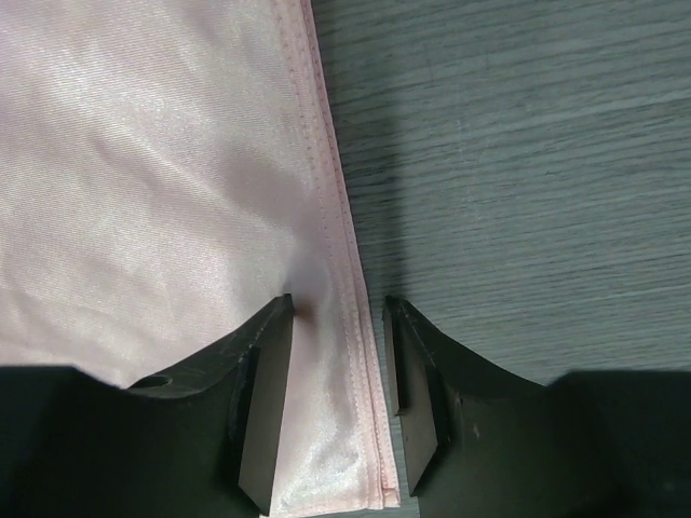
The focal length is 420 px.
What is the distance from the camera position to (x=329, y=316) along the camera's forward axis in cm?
15.6

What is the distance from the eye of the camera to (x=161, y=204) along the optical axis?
0.140m

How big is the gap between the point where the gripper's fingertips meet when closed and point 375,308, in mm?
14

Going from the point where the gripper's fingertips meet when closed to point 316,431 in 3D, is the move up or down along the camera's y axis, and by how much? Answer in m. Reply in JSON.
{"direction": "down", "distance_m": 0.055}

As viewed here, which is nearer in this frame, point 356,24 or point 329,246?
point 356,24

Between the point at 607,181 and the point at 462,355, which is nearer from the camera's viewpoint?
the point at 462,355

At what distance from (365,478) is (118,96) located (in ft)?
0.581

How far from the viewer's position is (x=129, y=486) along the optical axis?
45mm

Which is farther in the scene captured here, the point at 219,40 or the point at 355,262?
the point at 355,262

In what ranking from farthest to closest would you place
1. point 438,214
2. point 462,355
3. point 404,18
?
point 438,214 > point 404,18 > point 462,355

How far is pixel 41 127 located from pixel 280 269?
0.086m

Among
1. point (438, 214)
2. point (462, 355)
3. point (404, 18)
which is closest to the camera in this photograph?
point (462, 355)

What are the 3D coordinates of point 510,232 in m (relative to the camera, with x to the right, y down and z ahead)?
(0.055, -0.009, 0.142)

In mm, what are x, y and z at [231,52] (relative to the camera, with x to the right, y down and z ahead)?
(-33, -59, 120)

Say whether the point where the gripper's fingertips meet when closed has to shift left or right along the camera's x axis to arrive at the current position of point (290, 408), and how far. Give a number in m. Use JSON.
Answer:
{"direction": "left", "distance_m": 0.021}

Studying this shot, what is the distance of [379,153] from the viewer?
0.131m

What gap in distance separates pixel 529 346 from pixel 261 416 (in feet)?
0.369

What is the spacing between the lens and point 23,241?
147mm

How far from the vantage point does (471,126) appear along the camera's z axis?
0.418ft

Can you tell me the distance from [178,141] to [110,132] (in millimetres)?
21

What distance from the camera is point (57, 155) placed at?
13.4cm

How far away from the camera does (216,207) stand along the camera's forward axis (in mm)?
140

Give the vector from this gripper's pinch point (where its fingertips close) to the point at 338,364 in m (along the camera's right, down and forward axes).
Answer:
(-0.001, 0.023, 0.015)

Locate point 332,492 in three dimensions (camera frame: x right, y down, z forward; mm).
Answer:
(-7, 107, 191)

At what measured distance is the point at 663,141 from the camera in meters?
0.128

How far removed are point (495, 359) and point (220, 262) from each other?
11.0 centimetres

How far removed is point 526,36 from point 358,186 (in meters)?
0.063
